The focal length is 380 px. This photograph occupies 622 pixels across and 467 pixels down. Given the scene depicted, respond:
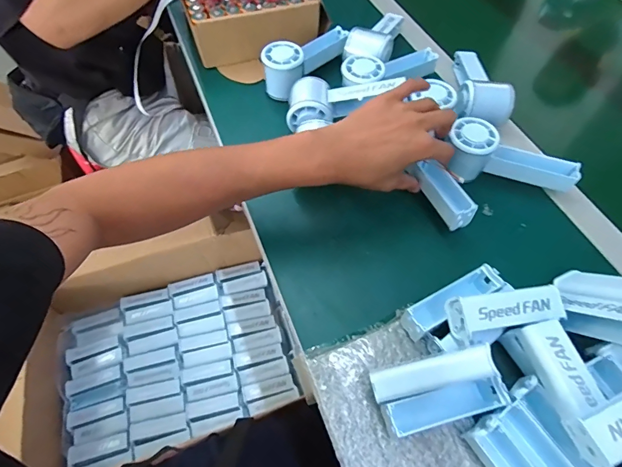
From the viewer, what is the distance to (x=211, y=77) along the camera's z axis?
0.587m

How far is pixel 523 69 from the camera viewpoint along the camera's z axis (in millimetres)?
1442

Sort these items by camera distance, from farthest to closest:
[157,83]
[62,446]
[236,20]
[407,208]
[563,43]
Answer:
1. [563,43]
2. [157,83]
3. [62,446]
4. [236,20]
5. [407,208]

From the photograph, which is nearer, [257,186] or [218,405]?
[257,186]

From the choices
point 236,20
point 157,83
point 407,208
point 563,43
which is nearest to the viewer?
point 407,208

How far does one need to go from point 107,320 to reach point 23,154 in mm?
689

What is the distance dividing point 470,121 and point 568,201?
6.21 inches

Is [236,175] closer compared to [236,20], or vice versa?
[236,175]

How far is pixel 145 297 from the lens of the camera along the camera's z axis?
33.83 inches

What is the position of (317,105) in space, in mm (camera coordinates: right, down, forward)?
(8, -159, 472)

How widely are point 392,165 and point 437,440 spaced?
249 millimetres

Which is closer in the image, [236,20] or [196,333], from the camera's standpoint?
[236,20]

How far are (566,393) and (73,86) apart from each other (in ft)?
2.807

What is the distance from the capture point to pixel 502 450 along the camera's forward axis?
0.311 metres

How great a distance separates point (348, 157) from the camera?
35.3 cm

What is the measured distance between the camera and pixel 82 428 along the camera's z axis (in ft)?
2.354

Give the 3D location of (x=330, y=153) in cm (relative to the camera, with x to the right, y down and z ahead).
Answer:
(1.8, -7.4, 34.7)

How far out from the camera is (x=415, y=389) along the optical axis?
0.310m

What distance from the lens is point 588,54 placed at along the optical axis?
51.31 inches

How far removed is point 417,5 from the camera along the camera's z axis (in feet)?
4.585

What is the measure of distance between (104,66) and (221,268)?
465 millimetres

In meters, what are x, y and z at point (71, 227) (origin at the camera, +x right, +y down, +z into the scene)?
(-0.193, -0.005, 0.306)

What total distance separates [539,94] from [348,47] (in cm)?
125.8
